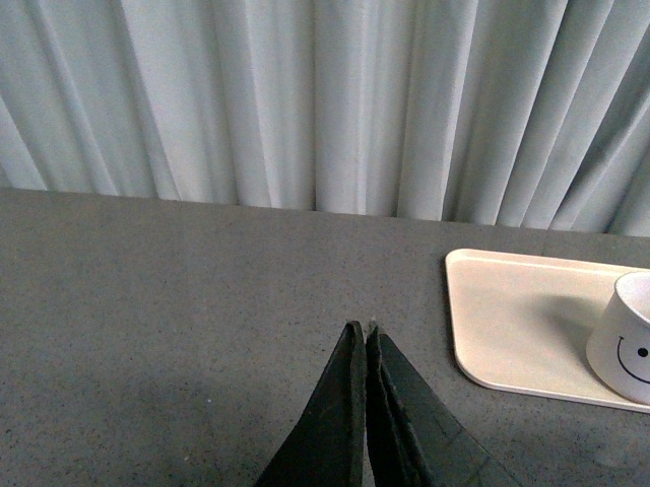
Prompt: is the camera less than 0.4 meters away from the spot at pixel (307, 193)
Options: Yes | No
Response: No

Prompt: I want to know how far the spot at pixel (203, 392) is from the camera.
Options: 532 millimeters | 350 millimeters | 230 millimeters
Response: 350 millimeters

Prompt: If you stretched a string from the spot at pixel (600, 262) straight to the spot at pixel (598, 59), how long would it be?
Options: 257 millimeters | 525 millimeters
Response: 257 millimeters

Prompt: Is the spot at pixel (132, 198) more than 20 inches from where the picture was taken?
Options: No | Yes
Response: Yes

